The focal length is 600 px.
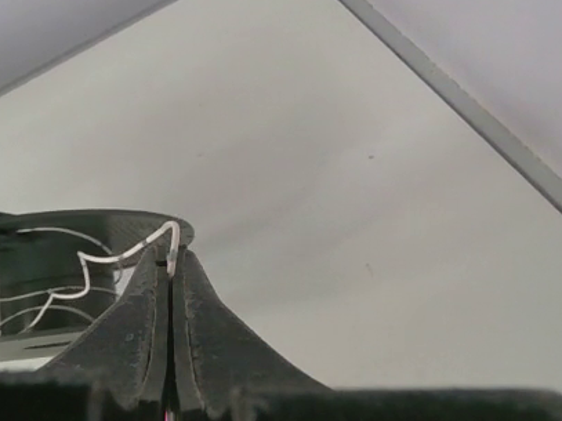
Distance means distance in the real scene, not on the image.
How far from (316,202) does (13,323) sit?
0.356m

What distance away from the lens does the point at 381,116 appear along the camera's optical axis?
67.4cm

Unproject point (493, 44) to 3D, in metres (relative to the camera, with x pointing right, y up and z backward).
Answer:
(0.200, 0.160, -0.610)

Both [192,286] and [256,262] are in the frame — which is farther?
[256,262]

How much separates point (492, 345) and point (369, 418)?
560mm

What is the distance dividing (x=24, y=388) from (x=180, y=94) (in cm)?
70.5

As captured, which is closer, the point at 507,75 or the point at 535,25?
the point at 535,25

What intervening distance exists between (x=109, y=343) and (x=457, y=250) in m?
0.546

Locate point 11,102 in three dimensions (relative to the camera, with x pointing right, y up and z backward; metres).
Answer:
(-0.352, 0.141, -0.729)

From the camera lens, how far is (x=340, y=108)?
0.684 meters

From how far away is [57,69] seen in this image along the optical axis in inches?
29.51

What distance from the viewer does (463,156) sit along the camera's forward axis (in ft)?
2.111

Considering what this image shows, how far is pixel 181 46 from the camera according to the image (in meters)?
0.749

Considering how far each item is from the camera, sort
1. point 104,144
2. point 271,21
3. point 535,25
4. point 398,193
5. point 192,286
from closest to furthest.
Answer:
point 192,286 → point 535,25 → point 398,193 → point 104,144 → point 271,21

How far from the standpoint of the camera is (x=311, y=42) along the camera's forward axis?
732 mm

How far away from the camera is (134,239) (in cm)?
35.5

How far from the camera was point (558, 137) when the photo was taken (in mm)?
604

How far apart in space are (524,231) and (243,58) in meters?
0.362

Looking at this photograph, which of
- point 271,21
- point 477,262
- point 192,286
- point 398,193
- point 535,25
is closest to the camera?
point 192,286

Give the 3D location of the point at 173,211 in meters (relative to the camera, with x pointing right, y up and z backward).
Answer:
(-0.118, -0.001, -0.638)

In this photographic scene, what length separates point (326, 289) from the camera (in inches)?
23.12

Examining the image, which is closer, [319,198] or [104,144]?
[319,198]

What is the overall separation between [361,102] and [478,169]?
0.141m
